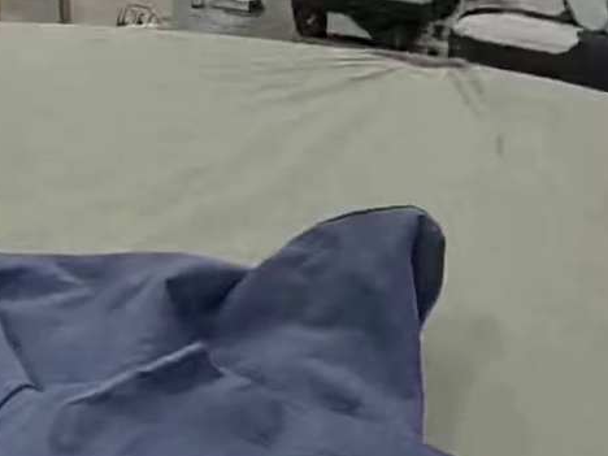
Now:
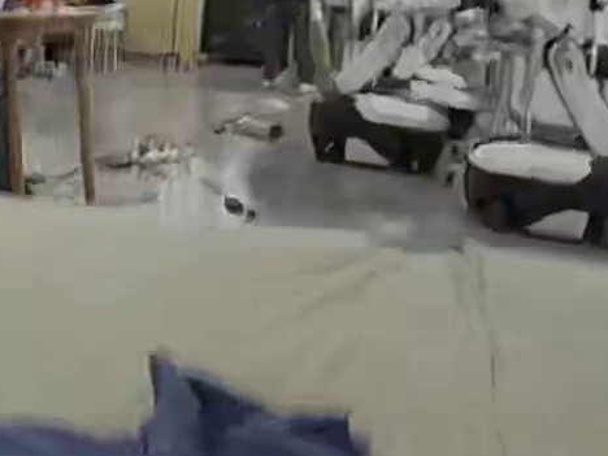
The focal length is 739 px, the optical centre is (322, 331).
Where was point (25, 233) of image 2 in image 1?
[18, 49]
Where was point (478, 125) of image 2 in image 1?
[463, 0]
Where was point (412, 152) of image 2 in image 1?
[395, 25]
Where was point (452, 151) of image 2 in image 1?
[436, 29]
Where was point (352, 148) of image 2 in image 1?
[334, 22]
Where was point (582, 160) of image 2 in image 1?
[569, 32]
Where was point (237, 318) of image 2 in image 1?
[237, 102]
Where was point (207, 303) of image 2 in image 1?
[205, 91]
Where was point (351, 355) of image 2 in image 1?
[358, 130]
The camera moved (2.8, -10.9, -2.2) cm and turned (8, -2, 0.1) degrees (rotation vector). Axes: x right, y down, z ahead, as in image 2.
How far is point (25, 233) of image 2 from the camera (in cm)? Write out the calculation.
In image 1: (18, 49)
Lens distortion: too large to triangulate
Estimated depth ≈ 91.9 cm
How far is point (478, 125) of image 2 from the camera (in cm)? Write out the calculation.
In image 1: (463, 0)
Lens distortion: too large to triangulate
Estimated depth ≈ 454.7 cm
